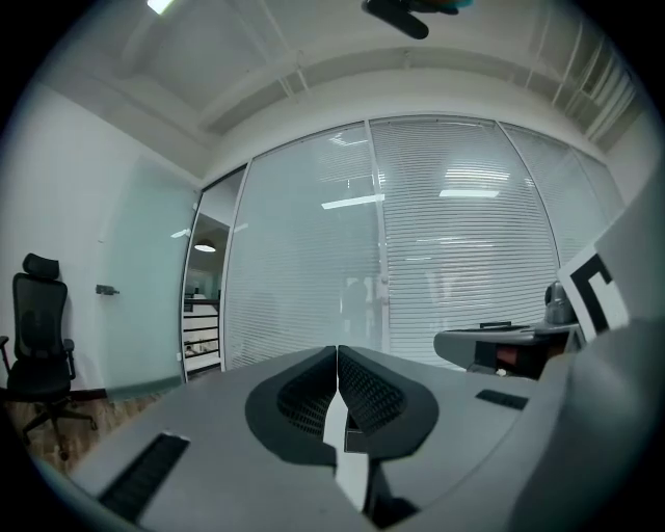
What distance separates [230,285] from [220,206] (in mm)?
1288

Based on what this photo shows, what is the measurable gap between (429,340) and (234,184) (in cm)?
210.6

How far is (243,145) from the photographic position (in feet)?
4.36

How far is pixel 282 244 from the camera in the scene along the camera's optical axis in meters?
0.93

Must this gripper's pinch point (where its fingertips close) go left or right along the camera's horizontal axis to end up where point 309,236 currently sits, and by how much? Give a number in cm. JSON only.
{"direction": "left", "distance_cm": 15.1}

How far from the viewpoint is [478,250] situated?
1.979 ft

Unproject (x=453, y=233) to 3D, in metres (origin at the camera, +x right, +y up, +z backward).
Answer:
(0.583, 0.162, -0.653)

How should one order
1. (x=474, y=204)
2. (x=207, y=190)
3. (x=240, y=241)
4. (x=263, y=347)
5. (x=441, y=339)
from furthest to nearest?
(x=207, y=190) > (x=240, y=241) > (x=263, y=347) > (x=474, y=204) > (x=441, y=339)

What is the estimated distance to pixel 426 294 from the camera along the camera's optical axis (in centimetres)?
65.3

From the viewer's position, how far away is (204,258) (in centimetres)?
162.3

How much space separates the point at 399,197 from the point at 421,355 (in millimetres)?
792

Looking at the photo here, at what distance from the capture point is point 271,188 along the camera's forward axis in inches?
41.04

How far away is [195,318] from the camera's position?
150.8 centimetres

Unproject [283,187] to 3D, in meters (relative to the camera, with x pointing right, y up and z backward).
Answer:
(-0.359, 0.555, -1.009)

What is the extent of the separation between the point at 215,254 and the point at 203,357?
55.23 inches

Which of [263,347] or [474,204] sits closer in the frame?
[474,204]

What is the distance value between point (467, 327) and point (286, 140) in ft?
5.76

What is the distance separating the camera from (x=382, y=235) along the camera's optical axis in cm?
74.6

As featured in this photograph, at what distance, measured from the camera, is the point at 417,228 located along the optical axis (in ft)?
2.33

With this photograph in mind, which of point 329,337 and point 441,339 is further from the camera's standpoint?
point 329,337

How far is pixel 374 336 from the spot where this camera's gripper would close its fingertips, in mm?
671

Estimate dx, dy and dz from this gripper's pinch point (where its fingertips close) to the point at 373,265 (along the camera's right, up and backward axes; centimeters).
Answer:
(18.2, 5.7, -63.8)

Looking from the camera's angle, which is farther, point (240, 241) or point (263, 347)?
point (240, 241)

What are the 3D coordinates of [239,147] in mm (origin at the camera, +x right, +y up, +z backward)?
(-1064, 1343, -1355)

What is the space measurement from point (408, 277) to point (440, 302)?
0.19 m

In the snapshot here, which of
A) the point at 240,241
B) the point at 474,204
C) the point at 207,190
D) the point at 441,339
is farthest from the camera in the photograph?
the point at 207,190

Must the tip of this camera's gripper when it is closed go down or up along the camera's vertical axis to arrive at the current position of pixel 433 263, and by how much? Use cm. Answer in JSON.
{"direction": "up", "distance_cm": 6.7}
